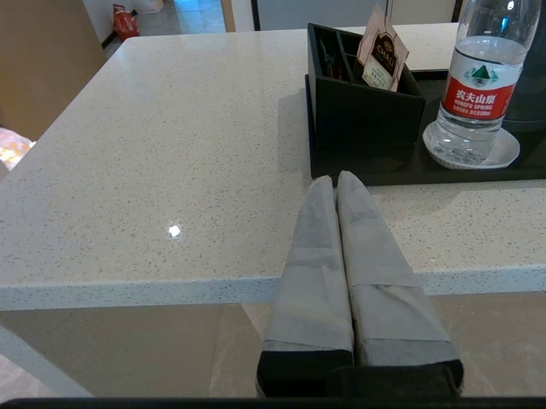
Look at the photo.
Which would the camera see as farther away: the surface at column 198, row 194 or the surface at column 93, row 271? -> the surface at column 198, row 194
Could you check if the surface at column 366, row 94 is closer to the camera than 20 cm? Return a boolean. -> false
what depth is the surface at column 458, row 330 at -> 110.5 cm
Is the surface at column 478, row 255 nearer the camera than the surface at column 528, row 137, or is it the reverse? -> the surface at column 478, row 255
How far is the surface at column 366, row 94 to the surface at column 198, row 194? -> 20.2 cm
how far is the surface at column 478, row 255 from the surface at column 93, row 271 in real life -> 33.4 cm
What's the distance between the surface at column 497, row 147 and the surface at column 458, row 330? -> 91.5 cm
